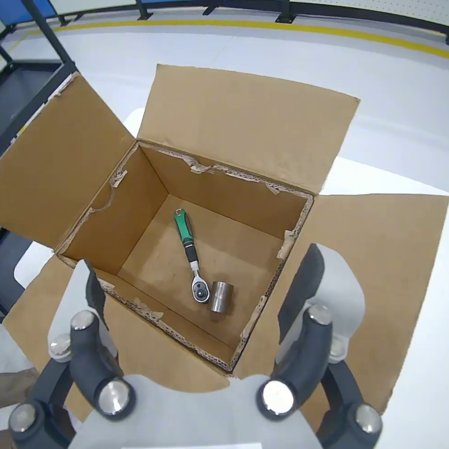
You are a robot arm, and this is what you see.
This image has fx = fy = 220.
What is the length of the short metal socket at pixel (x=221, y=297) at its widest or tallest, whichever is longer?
Roughly 5.2 centimetres

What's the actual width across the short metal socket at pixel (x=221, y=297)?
Roughly 3.7 centimetres

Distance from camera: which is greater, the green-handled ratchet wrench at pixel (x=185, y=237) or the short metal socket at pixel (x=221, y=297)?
The green-handled ratchet wrench

